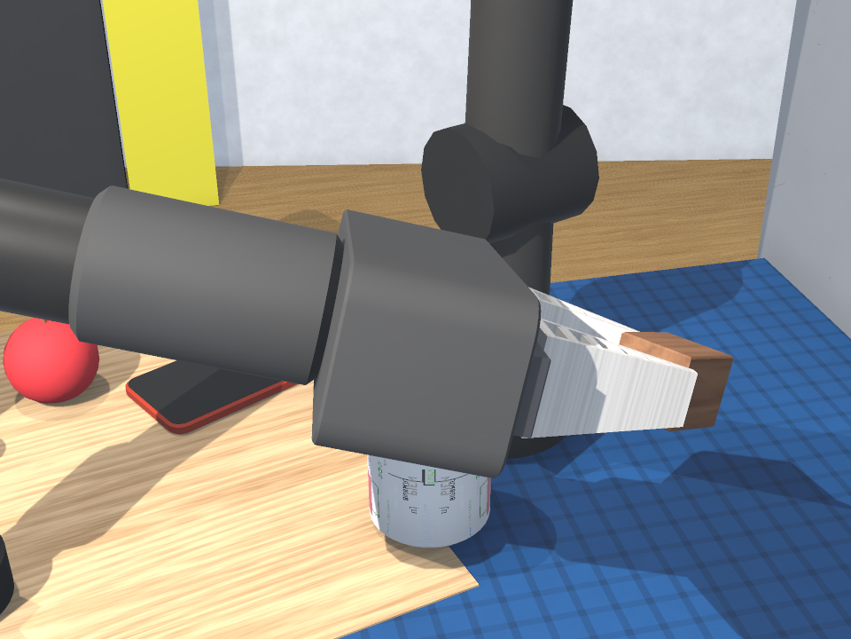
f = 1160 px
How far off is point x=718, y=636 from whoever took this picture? 617 millimeters or so.
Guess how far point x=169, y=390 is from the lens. Estimated at 810 millimeters.
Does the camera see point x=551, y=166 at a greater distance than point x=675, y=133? No.
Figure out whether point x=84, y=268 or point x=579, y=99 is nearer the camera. Point x=84, y=268 is the nearer one.
